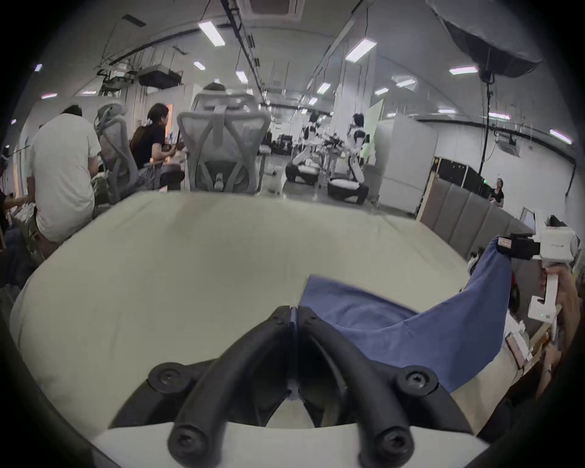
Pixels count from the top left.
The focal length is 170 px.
<question>At what distance from the camera does point (339,159) appear? Use mm. Format: JSON</question>
<answer>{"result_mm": 3377}</answer>
<question>Find the depth of point (199,222). Use mm. Format: JSON</question>
<answer>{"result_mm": 600}</answer>
<question>depth of point (333,351)
Use mm. Format: JSON</question>
<answer>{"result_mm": 65}</answer>
<question>Report the depth value at point (247,345). Use mm. Format: JSON</question>
<answer>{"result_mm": 68}</answer>
<question>Between point (355,144) and point (423,337), which is nearer the lens? Format: JSON</question>
<answer>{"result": "point (423,337)"}</answer>
<question>Estimate the camera's range to point (359,239). Use mm. Format: JSON</question>
<answer>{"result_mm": 666}</answer>
<question>Measure the straight-line distance from point (333,351) to point (355,144). Use mm. Format: JSON</question>
<answer>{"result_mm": 2928}</answer>
